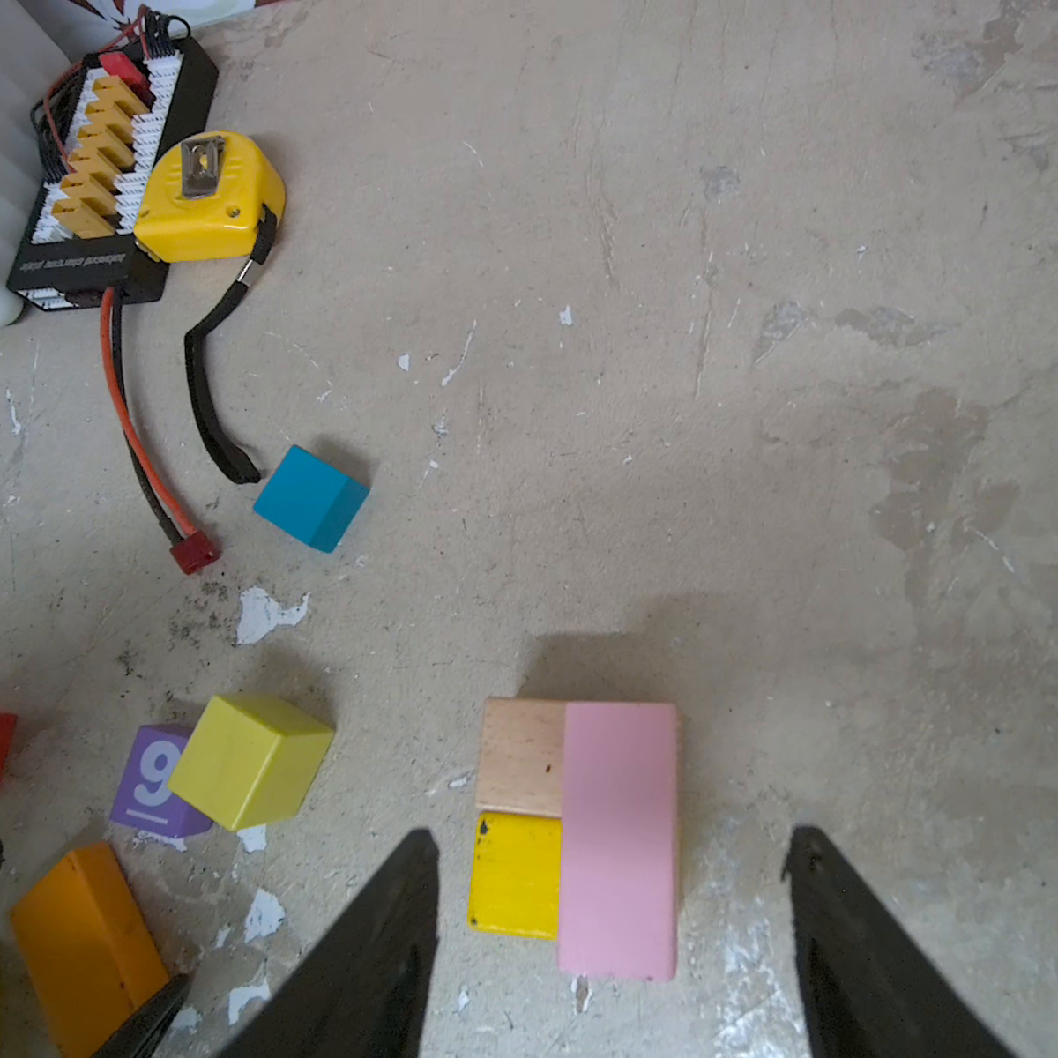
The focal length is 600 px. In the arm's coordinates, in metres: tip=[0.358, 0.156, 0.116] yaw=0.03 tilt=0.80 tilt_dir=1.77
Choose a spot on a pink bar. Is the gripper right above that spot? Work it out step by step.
Pink bar: at (618, 839)
Going straight down, the gripper lands at: (644, 818)
Gap right in the image ≈ -0.006 m
Gap up in the image ≈ -0.005 m
Image right, in the arm's axes = (cos(yaw), sin(yaw)) = (cos(0.03), sin(0.03)) = (1.000, 0.030)
Image up, in the arm's axes = (-sin(yaw), cos(yaw)) = (-0.030, 1.000)
Move = gap right × image right + gap up × image up = -0.006 × (1.000, 0.030) + (-0.005) × (-0.030, 1.000) = (-0.006, -0.005) m
Goal = tip + move = (0.358, 0.156) + (-0.006, -0.005) = (0.352, 0.151) m
Length of the move = √((-0.006)² + (-0.005)²) = 0.008 m
Lined up (within 0.02 m)? 0.008 < 0.02, so yes
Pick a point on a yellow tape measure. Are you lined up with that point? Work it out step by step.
Yellow tape measure: at (208, 196)
Going straight down, the gripper lands at: (644, 818)
Gap right in the image ≈ -0.191 m
Gap up in the image ≈ 0.236 m
Image right, in the arm's axes = (cos(yaw), sin(yaw)) = (cos(0.03), sin(0.03)) = (1.000, 0.030)
Image up, in the arm's axes = (-sin(yaw), cos(yaw)) = (-0.030, 1.000)
Move = gap right × image right + gap up × image up = -0.191 × (1.000, 0.030) + 0.236 × (-0.030, 1.000) = (-0.198, 0.230) m
Goal = tip + move = (0.358, 0.156) + (-0.198, 0.230) = (0.160, 0.386) m
Length of the move = √((-0.198)² + 0.230²) = 0.303 m
Lined up (within 0.02 m)? 0.303 ≥ 0.02, so no
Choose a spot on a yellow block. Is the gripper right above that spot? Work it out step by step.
Yellow block: at (517, 875)
Going straight down, the gripper lands at: (644, 818)
Gap right in the image ≈ -0.037 m
Gap up in the image ≈ -0.016 m
Image right, in the arm's axes = (cos(yaw), sin(yaw)) = (cos(0.03), sin(0.03)) = (1.000, 0.030)
Image up, in the arm's axes = (-sin(yaw), cos(yaw)) = (-0.030, 1.000)
Move = gap right × image right + gap up × image up = -0.037 × (1.000, 0.030) + (-0.016) × (-0.030, 1.000) = (-0.037, -0.017) m
Goal = tip + move = (0.358, 0.156) + (-0.037, -0.017) = (0.321, 0.139) m
Length of the move = √((-0.037)² + (-0.017)²) = 0.041 m
Lined up (within 0.02 m)? 0.041 ≥ 0.02, so no
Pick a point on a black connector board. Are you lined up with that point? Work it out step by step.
Black connector board: at (115, 174)
Going straight down, the gripper lands at: (644, 818)
Gap right in the image ≈ -0.251 m
Gap up in the image ≈ 0.264 m
Image right, in the arm's axes = (cos(yaw), sin(yaw)) = (cos(0.03), sin(0.03)) = (1.000, 0.030)
Image up, in the arm's axes = (-sin(yaw), cos(yaw)) = (-0.030, 1.000)
Move = gap right × image right + gap up × image up = -0.251 × (1.000, 0.030) + 0.264 × (-0.030, 1.000) = (-0.259, 0.256) m
Goal = tip + move = (0.358, 0.156) + (-0.259, 0.256) = (0.099, 0.412) m
Length of the move = √((-0.259)² + 0.256²) = 0.364 m
Lined up (within 0.02 m)? 0.364 ≥ 0.02, so no
